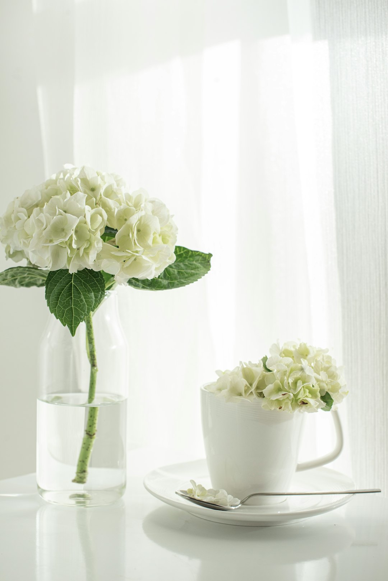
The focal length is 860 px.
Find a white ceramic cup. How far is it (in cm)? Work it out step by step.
Position in the image: (254, 447)
Endpoints: (203, 429), (322, 465)
Size in the image = sqrt((322 - 203)^2 + (465 - 429)^2) = 124 px
Real size ≈ 9.0 cm
Depth = focal length * real size / size in the image = 860 * 9.0 / 124 = 62.4 cm
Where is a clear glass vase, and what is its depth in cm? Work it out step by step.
Position in the image: (83, 409)
Endpoints: (77, 505), (108, 292)
Size in the image = sqrt((108 - 77)^2 + (505 - 292)^2) = 215 px
Real size ≈ 16.8 cm
Depth = focal length * real size / size in the image = 860 * 16.8 / 215 = 67.2 cm
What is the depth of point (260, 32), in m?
0.876
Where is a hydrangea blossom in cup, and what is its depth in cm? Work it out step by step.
Position in the image: (286, 379)
Endpoints: (206, 386), (343, 378)
Size in the image = sqrt((343 - 206)^2 + (386 - 378)^2) = 137 px
Real size ≈ 9.9 cm
Depth = focal length * real size / size in the image = 860 * 9.9 / 137 = 62.1 cm
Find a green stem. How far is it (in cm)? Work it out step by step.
Position in the image: (91, 410)
Endpoints: (84, 483), (91, 314)
Size in the image = sqrt((91 - 84)^2 + (483 - 314)^2) = 169 px
Real size ≈ 13.2 cm
Depth = focal length * real size / size in the image = 860 * 13.2 / 169 = 67.2 cm
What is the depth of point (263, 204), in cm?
86.8
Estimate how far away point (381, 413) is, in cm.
77.9
